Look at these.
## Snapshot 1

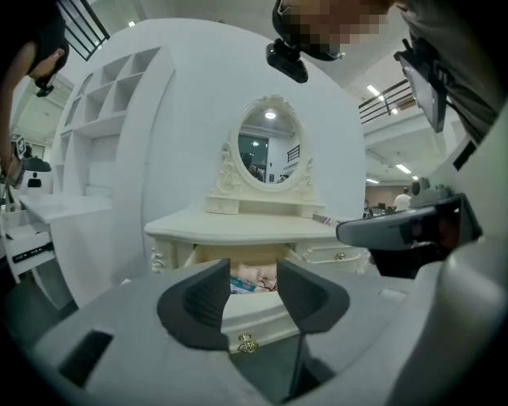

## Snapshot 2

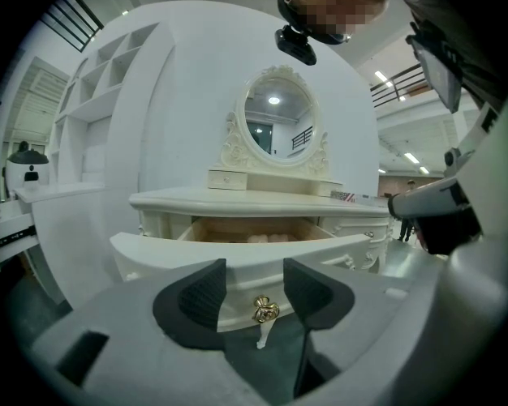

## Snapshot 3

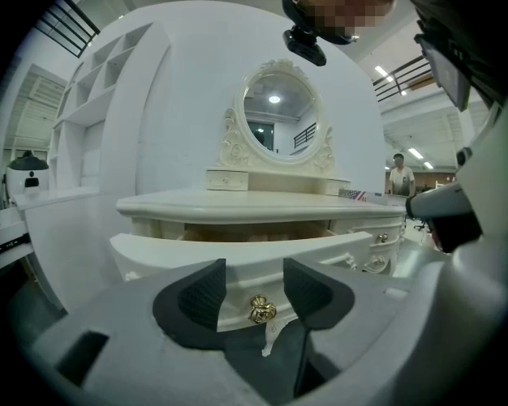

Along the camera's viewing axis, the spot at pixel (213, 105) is 53 centimetres out.
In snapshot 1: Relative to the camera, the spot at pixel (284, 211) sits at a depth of 75 centimetres.
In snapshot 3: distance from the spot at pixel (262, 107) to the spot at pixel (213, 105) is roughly 27 centimetres
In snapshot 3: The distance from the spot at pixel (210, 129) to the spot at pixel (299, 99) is 57 centimetres.
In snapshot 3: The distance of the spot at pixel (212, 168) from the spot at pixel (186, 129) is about 32 centimetres.
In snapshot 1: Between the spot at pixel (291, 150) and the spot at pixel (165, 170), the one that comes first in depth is the spot at pixel (165, 170).
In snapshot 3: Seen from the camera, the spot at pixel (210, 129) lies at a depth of 56 centimetres.
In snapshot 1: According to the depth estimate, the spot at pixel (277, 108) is 75 centimetres from the camera.
